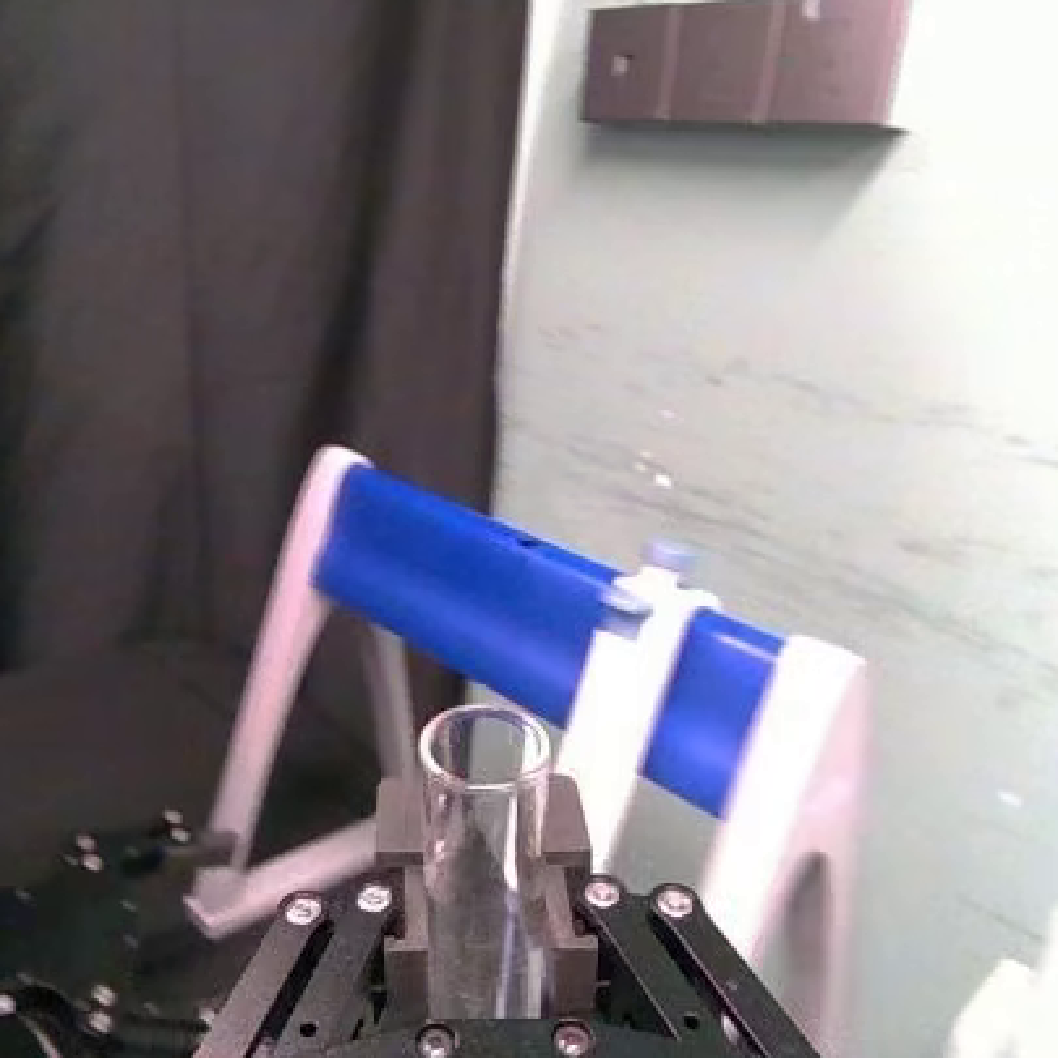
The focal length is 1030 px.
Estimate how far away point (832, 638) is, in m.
0.792
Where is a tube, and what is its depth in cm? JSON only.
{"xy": [487, 761], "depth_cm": 14.6}
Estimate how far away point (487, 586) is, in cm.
46.8
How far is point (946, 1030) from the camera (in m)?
0.771
